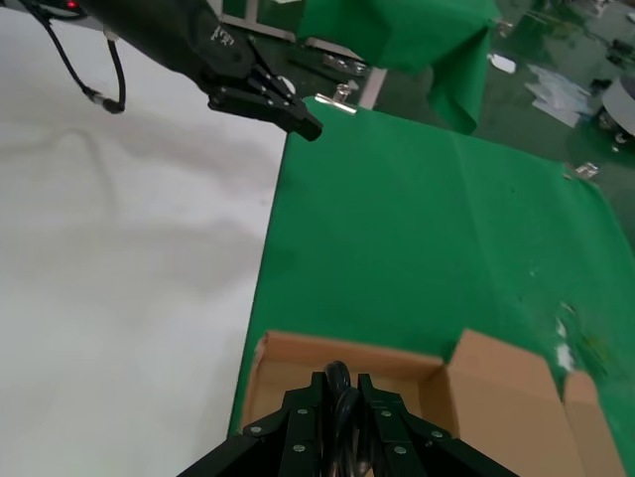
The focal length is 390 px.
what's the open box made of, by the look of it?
Brown cardboard
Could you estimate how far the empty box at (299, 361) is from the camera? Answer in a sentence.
Along the camera's viewing axis, the empty box at (299, 361) is 38.7 cm out.
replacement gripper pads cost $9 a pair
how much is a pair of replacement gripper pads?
A pair costs $9.
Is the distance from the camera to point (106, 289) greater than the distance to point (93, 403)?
yes
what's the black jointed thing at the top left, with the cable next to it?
A robot arm with a gripper
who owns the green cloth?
Can't tell who owns it from the photo.
